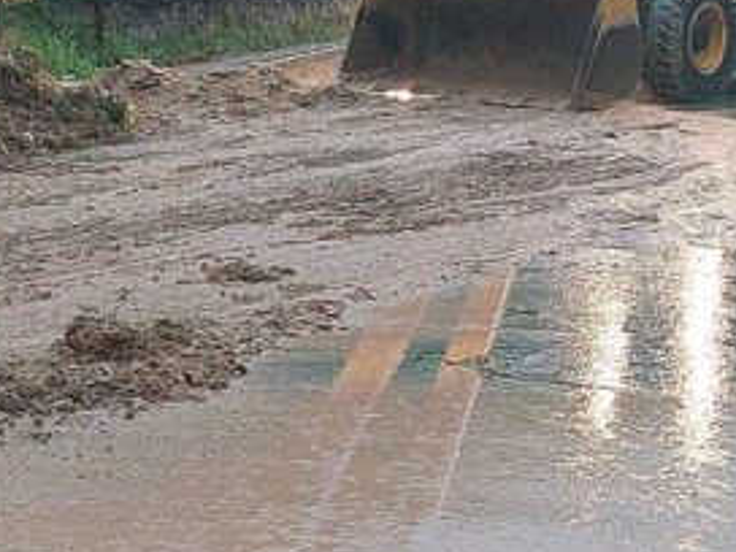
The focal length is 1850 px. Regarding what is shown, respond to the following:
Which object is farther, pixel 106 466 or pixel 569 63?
pixel 569 63

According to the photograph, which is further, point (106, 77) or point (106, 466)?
point (106, 77)

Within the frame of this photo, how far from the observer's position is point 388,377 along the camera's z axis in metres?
7.53

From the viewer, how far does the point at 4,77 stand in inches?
584

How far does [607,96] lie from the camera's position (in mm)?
18560

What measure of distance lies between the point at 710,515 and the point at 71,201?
6631 mm

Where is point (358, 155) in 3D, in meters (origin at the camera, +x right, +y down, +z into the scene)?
(-0.07, -0.93, 14.37)

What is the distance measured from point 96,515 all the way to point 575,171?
28.6ft

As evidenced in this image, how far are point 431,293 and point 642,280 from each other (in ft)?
3.96

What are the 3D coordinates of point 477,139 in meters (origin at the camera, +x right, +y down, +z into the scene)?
(0.90, -1.14, 15.65)

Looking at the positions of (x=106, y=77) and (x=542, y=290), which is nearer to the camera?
(x=542, y=290)

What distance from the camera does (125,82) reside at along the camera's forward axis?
1836 centimetres

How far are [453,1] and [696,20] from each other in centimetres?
251

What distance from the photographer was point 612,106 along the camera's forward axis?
18.7 m

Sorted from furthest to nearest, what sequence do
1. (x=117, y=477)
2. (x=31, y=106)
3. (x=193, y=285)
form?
(x=31, y=106), (x=193, y=285), (x=117, y=477)

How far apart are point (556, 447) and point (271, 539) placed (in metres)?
1.45

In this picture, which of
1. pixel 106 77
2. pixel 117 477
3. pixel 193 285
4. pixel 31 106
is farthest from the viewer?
pixel 106 77

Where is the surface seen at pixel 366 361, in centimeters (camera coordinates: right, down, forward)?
(-1, 35, 777)

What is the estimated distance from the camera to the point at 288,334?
8.20 m

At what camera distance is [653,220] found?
38.8ft

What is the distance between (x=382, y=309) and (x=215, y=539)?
11.2 feet

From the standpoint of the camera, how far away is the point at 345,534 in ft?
18.5

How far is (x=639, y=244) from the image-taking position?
10.9 m
